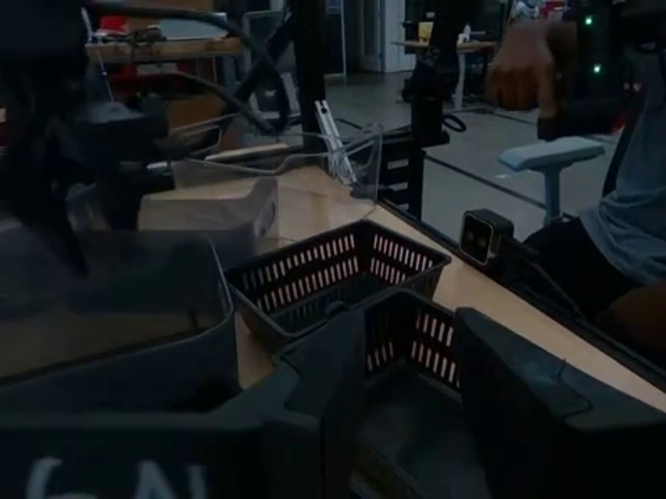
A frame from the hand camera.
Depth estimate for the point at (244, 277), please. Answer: ~35.9 cm
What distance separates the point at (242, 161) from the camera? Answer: ~81.6 cm
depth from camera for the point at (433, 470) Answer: ~25.1 cm
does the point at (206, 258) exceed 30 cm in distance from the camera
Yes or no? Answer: Yes
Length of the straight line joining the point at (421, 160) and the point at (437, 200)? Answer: ~198.9 cm
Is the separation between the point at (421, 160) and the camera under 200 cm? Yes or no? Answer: Yes
